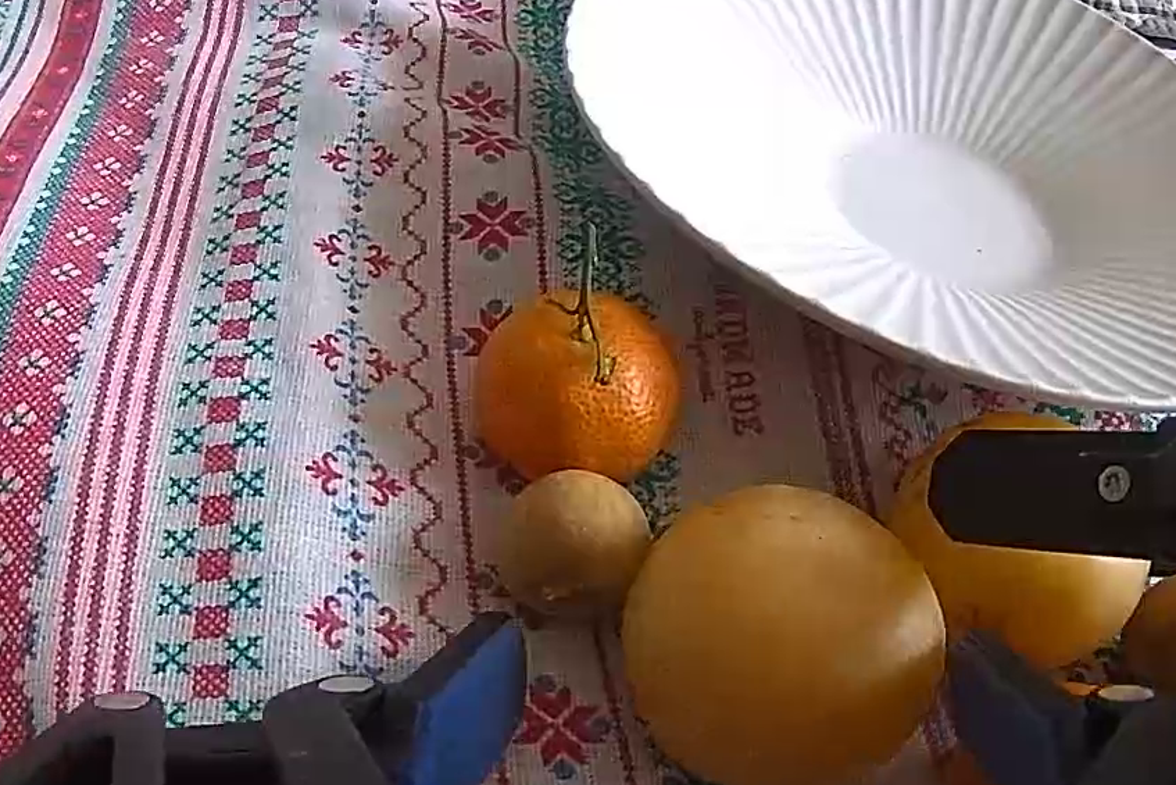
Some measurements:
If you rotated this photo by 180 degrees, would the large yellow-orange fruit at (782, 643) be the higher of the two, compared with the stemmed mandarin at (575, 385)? yes
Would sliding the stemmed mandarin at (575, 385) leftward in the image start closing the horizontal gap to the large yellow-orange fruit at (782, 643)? no
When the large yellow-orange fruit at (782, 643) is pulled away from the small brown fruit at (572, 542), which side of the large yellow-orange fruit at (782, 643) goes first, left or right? right
